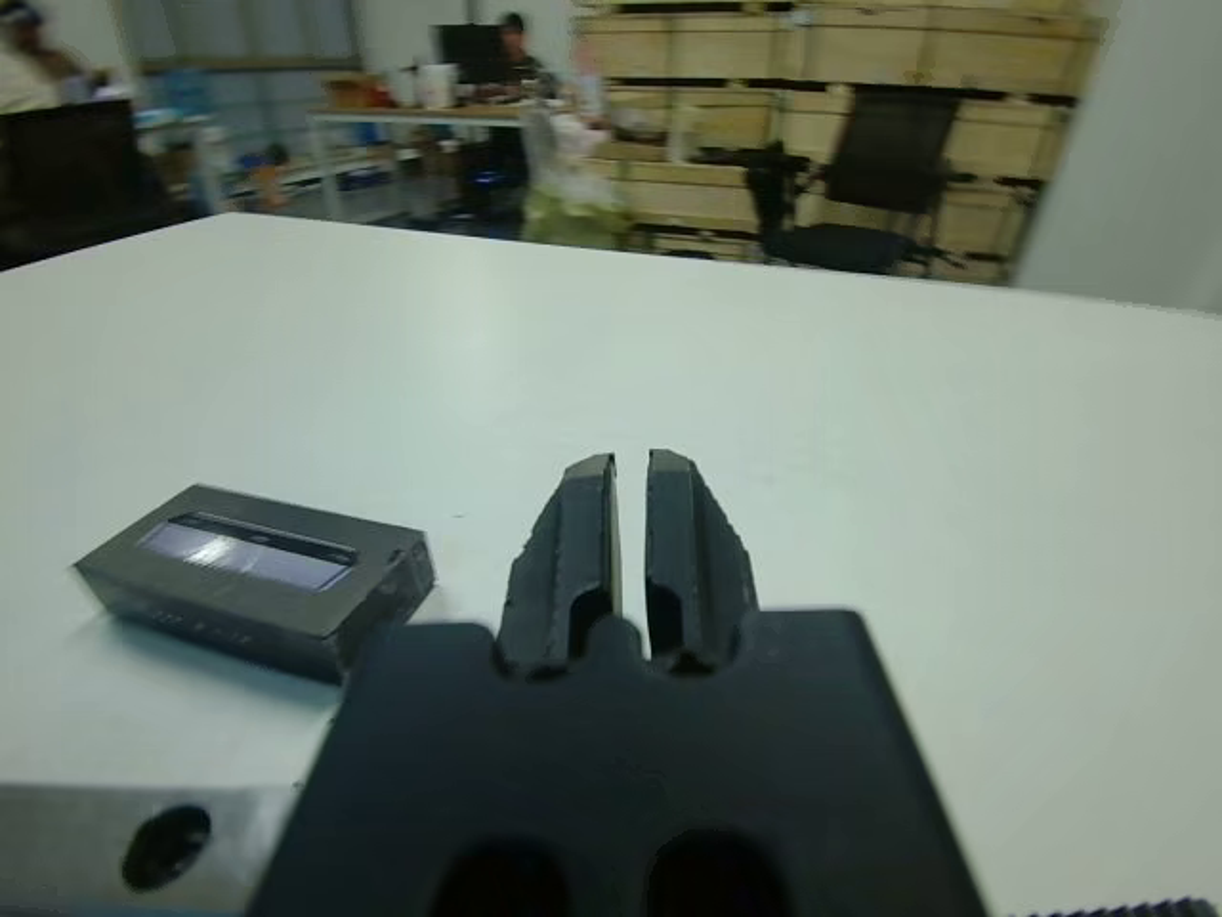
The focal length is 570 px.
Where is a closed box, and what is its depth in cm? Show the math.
Location: (258, 579)
Opposite edges: (96, 548), (412, 614)
Span in pixels = √((412 - 96)² + (614 - 548)²) = 323 px
Physical span ≈ 11.6 cm
Distance = focal length × physical span / span in pixels = 570 × 11.6 / 323 = 20.5 cm
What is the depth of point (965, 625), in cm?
21.0
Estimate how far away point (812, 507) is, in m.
0.267
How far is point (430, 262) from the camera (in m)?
0.627
